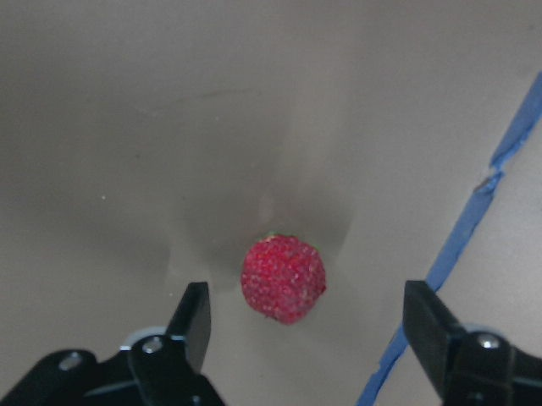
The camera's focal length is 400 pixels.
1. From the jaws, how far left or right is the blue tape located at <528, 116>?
Right 79 mm.
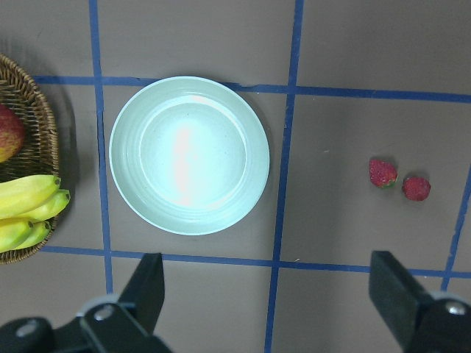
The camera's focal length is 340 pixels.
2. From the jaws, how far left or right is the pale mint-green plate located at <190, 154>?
Left 82 mm.
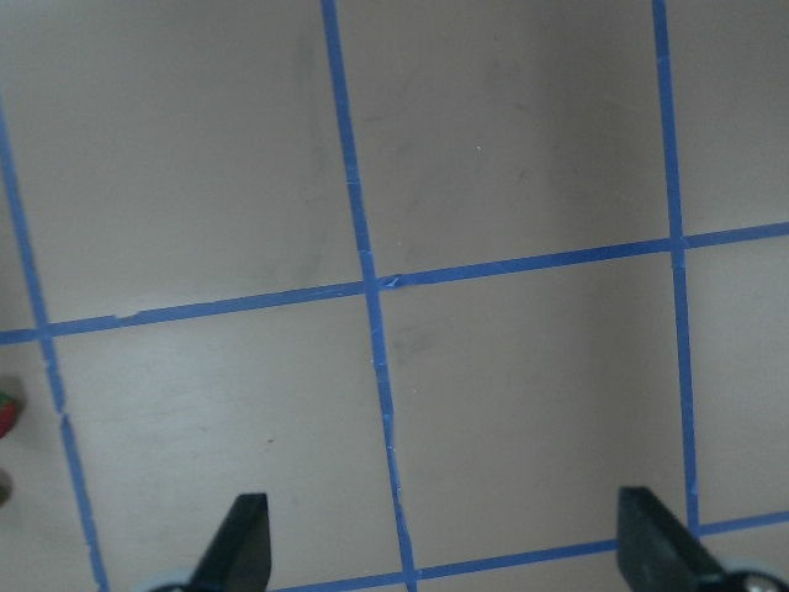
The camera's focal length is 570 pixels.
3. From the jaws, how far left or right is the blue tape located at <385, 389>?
Left 24 mm.
